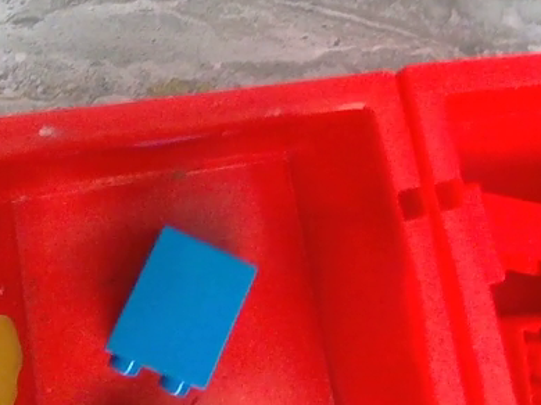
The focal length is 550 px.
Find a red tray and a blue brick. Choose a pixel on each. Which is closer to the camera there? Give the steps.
Red tray: at (412, 106), depth ≈ 13.8 cm
Blue brick: at (181, 309), depth ≈ 15.8 cm
Depths: 13.8 < 15.8
Closer to the camera: red tray
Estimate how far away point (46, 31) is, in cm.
19.6
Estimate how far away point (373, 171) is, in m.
0.14
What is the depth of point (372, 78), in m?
0.14
